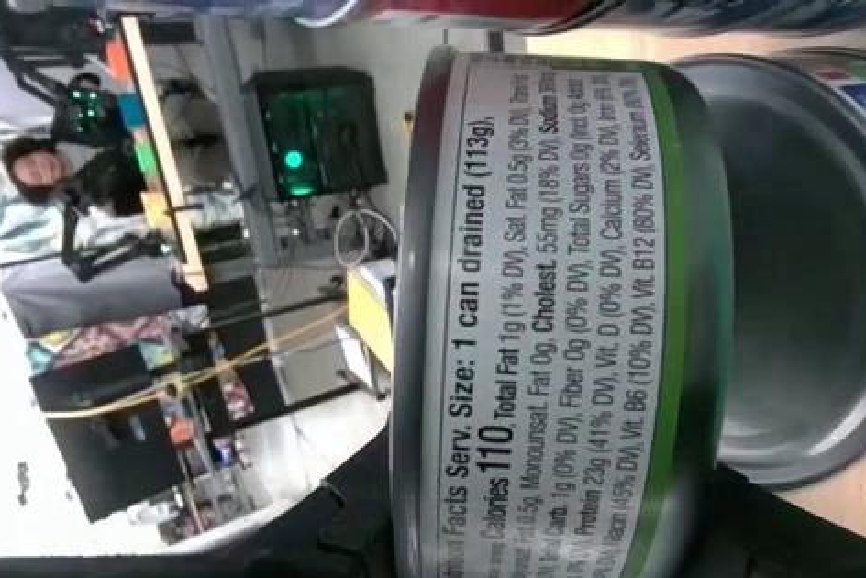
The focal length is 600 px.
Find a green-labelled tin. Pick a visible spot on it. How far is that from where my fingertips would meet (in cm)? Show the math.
Where the fingertips would meet: pixel (510, 440), depth ≈ 11.0 cm
Green-labelled tin: pixel (566, 277), depth ≈ 6.0 cm
Forward = object depth − fingertip depth = 6.0 − 11.0 = -5.0 cm
Right of the fingertips ≈ 0.1 cm
Down from the fingertips ≈ -2.5 cm
Straight-line distance = √(forward² + right² + down²) = √((-5.0)² + 0.1² + (-2.5)²) = 5.6 cm
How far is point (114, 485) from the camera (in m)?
2.760
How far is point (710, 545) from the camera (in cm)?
6.4
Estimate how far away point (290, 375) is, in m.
3.798
